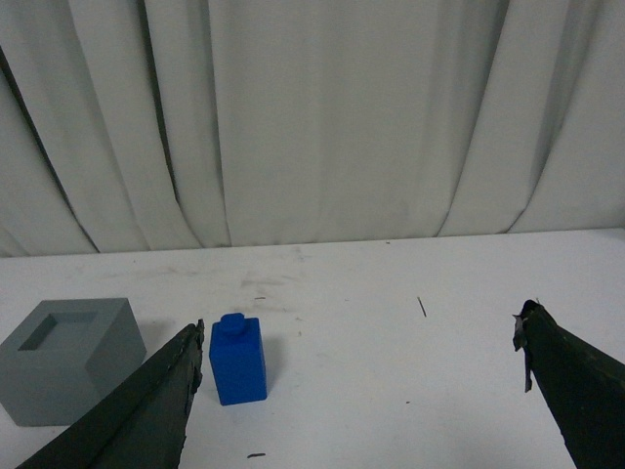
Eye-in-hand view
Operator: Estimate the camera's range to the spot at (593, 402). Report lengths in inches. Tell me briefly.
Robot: From where the picture was taken, the spot at (593, 402) is about 3.0 inches away.
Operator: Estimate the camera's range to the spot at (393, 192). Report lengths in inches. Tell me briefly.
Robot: From where the picture was taken, the spot at (393, 192) is about 22.8 inches away.
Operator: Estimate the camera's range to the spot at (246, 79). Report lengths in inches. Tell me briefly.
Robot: From where the picture was taken, the spot at (246, 79) is about 18.4 inches away.
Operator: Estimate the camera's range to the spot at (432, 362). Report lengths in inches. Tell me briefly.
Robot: From where the picture was taken, the spot at (432, 362) is about 16.5 inches away.
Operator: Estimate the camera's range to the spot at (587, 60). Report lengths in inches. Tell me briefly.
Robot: From where the picture was taken, the spot at (587, 60) is about 18.7 inches away.
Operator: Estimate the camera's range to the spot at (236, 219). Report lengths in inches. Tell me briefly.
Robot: From where the picture was taken, the spot at (236, 219) is about 23.3 inches away.
